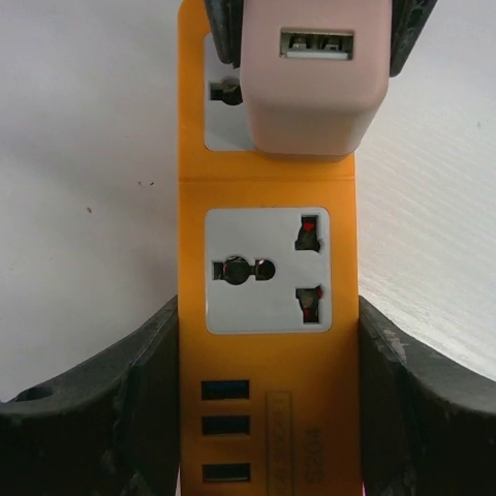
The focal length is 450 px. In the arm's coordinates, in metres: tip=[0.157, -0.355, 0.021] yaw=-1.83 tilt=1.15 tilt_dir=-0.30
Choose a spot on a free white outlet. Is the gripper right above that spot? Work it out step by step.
Free white outlet: pixel (259, 304)
Where the gripper would land: (272, 305)
Offset right in the picture: about -0.006 m
Offset up in the picture: about -0.005 m
Picture right, in the arm's axes = (cos(yaw), sin(yaw)) = (cos(-1.83), sin(-1.83)) = (-0.256, -0.967)
Picture up, in the arm's axes = (-sin(yaw), cos(yaw)) = (0.967, -0.256)
Move = offset right * picture right + offset up * picture up = -0.006 * (-0.256, -0.967) + (-0.005) * (0.967, -0.256) = (-0.003, 0.007) m
New position = tip + move = (0.157, -0.355) + (-0.003, 0.007) = (0.154, -0.348) m
Length of the move = sqrt((-0.003)^2 + 0.007^2) = 0.008 m
Lined up (within 0.02 m)? 0.008 < 0.02, so yes
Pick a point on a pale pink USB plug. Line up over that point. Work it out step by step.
Pale pink USB plug: pixel (314, 41)
Where the gripper would land: (272, 305)
Offset right in the picture: about 0.000 m
Offset up in the picture: about 0.034 m
Picture right, in the arm's axes = (cos(yaw), sin(yaw)) = (cos(-1.83), sin(-1.83)) = (-0.256, -0.967)
Picture up, in the arm's axes = (-sin(yaw), cos(yaw)) = (0.967, -0.256)
Move = offset right * picture right + offset up * picture up = 0.000 * (-0.256, -0.967) + 0.034 * (0.967, -0.256) = (0.033, -0.009) m
New position = tip + move = (0.157, -0.355) + (0.033, -0.009) = (0.190, -0.364) m
Length of the move = sqrt(0.033^2 + (-0.009)^2) = 0.034 m
Lined up to begin with (within 0.02 m)? 0.034 >= 0.02, so no
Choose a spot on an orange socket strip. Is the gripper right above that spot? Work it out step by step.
Orange socket strip: pixel (272, 381)
Where the gripper would land: (272, 305)
Offset right in the picture: about -0.003 m
Offset up in the picture: about -0.025 m
Picture right, in the arm's axes = (cos(yaw), sin(yaw)) = (cos(-1.83), sin(-1.83)) = (-0.256, -0.967)
Picture up, in the arm's axes = (-sin(yaw), cos(yaw)) = (0.967, -0.256)
Move = offset right * picture right + offset up * picture up = -0.003 * (-0.256, -0.967) + (-0.025) * (0.967, -0.256) = (-0.023, 0.009) m
New position = tip + move = (0.157, -0.355) + (-0.023, 0.009) = (0.134, -0.346) m
Length of the move = sqrt((-0.023)^2 + 0.009^2) = 0.025 m
Lined up (within 0.02 m)? 0.025 >= 0.02, so no
